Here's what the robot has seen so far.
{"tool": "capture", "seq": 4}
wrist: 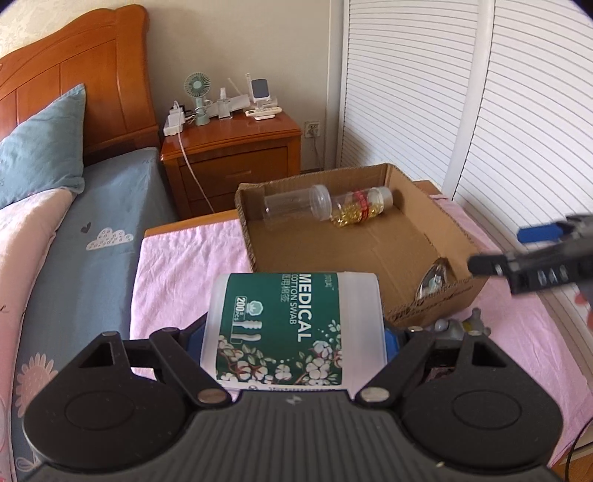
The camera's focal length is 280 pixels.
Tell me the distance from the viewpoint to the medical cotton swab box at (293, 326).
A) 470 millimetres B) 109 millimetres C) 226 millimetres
B
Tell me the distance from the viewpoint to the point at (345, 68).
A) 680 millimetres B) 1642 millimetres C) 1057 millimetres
C
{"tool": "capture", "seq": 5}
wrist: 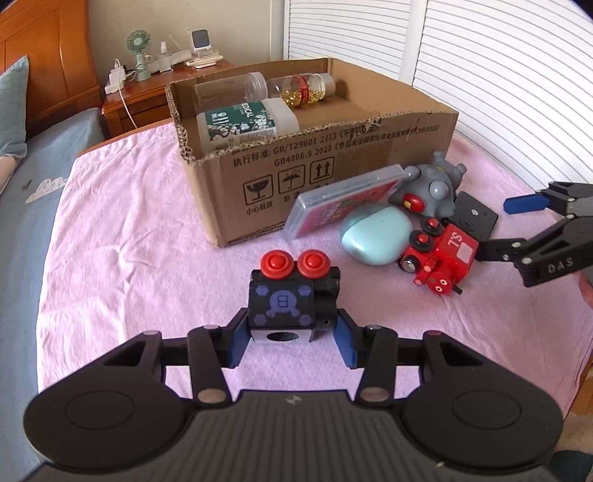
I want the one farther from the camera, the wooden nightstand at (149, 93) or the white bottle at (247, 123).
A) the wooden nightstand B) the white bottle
A
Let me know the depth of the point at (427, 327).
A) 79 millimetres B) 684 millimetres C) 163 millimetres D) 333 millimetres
C
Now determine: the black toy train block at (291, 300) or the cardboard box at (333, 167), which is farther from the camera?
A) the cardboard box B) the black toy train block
A
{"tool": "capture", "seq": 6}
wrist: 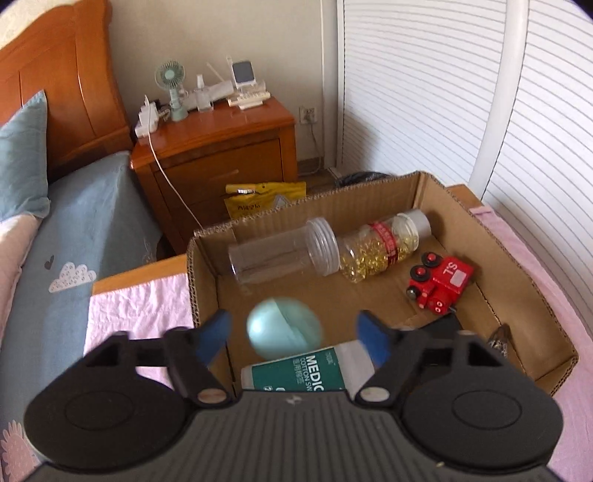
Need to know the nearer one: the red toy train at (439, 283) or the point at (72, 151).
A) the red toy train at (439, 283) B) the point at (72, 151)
A
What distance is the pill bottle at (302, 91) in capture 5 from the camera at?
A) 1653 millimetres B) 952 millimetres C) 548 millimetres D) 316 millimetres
D
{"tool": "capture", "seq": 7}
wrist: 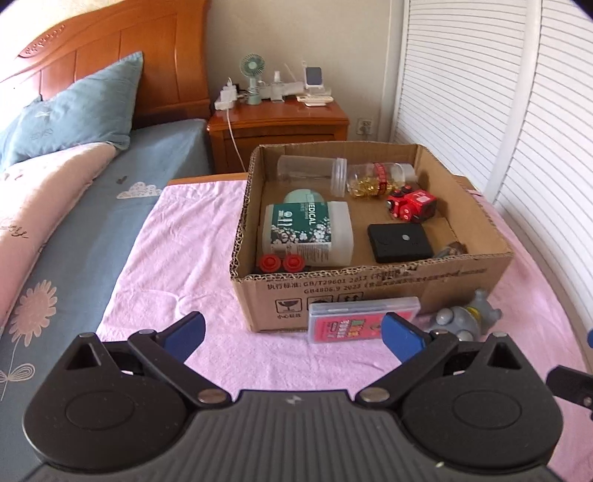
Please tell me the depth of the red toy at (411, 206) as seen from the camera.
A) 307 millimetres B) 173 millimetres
A
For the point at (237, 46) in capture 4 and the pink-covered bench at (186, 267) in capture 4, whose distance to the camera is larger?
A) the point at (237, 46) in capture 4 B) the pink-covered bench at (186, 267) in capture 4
A
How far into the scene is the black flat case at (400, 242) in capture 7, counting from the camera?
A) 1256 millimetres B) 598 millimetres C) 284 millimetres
C
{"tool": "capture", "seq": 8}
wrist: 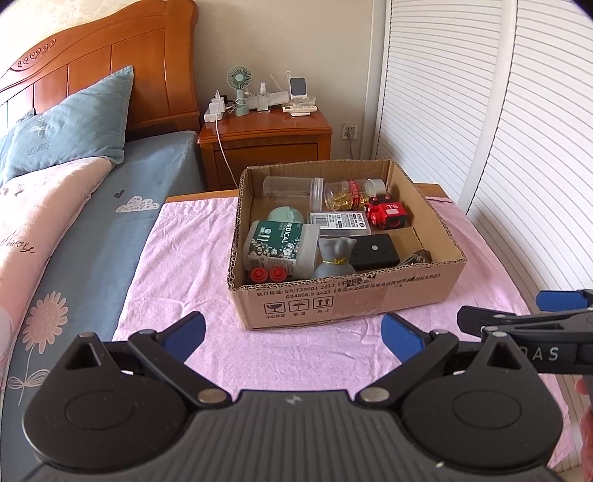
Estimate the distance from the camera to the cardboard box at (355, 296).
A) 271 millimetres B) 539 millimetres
A
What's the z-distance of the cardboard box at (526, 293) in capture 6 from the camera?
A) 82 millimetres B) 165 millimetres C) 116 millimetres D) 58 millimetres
B
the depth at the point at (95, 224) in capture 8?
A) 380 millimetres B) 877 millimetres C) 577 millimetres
C
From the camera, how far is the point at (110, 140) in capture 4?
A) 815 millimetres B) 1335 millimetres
A
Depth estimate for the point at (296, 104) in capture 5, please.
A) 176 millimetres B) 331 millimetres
B
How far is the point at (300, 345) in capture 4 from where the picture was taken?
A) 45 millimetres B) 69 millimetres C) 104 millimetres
C
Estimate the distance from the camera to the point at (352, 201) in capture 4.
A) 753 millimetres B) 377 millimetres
B
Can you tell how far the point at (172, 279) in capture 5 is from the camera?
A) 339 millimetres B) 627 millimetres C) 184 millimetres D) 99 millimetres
C
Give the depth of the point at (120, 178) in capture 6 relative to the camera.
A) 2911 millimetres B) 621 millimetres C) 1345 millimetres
B
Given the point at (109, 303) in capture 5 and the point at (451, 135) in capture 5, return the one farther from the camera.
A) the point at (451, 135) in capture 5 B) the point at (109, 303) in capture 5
A
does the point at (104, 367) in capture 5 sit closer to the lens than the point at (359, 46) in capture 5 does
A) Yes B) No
A
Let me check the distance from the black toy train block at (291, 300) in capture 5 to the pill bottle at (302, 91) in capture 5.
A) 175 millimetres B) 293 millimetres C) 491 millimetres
B
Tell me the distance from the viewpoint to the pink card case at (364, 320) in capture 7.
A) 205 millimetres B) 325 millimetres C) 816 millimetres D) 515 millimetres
A
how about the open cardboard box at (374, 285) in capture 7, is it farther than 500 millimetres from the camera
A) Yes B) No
B
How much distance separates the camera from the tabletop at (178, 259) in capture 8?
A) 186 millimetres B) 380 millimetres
B
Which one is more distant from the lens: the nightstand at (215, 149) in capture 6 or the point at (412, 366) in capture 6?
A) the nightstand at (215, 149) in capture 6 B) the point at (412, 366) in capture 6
A
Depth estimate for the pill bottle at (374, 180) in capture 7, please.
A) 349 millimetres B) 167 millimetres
A
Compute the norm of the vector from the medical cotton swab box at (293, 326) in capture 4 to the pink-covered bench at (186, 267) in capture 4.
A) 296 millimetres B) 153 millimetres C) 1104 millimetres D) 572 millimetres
A
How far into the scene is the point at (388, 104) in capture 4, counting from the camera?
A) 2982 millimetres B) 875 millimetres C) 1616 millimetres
B
